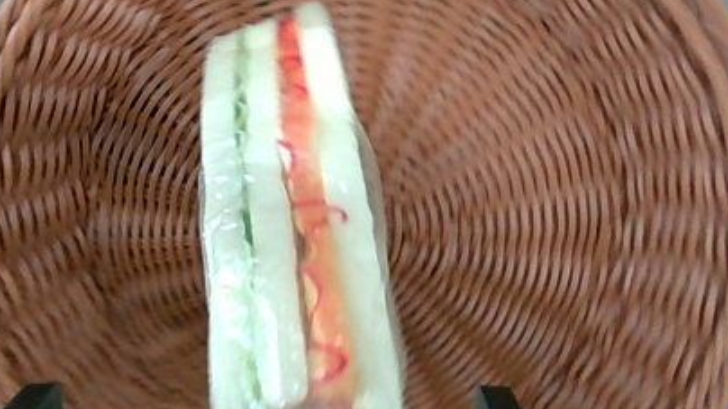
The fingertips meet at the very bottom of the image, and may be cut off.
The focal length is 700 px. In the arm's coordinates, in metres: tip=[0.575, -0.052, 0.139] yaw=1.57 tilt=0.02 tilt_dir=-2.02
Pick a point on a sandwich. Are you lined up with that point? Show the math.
Sandwich: at (292, 253)
Spot straight below the gripper: (278, 371)
Error right in the picture ≈ 0.003 m
Error up in the picture ≈ 0.025 m
Picture right, in the arm's axes = (cos(yaw), sin(yaw)) = (cos(1.57), sin(1.57)) = (0.001, 1.000)
Picture up, in the arm's axes = (-sin(yaw), cos(yaw)) = (-1.000, 0.001)
Move = error right · picture right + error up · picture up = 0.003 · (0.001, 1.000) + 0.025 · (-1.000, 0.001) = (-0.025, 0.003) m
Target = tip + move = (0.575, -0.052) + (-0.025, 0.003) = (0.550, -0.049) m
Length of the move = √((-0.025)² + 0.003²) = 0.025 m
Lined up (within 0.02 m)? 0.025 ≥ 0.02, so no
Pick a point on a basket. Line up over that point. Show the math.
Basket: at (554, 164)
Spot straight below the gripper: (278, 371)
Error right in the picture ≈ 0.102 m
Error up in the picture ≈ 0.036 m
Picture right, in the arm's axes = (cos(yaw), sin(yaw)) = (cos(1.57), sin(1.57)) = (0.001, 1.000)
Picture up, in the arm's axes = (-sin(yaw), cos(yaw)) = (-1.000, 0.001)
Move = error right · picture right + error up · picture up = 0.102 · (0.001, 1.000) + 0.036 · (-1.000, 0.001) = (-0.036, 0.102) m
Target = tip + move = (0.575, -0.052) + (-0.036, 0.102) = (0.539, 0.050) m
Length of the move = √((-0.036)² + 0.102²) = 0.108 m
Lined up to begin with (within 0.02 m)? 0.108 ≥ 0.02, so no
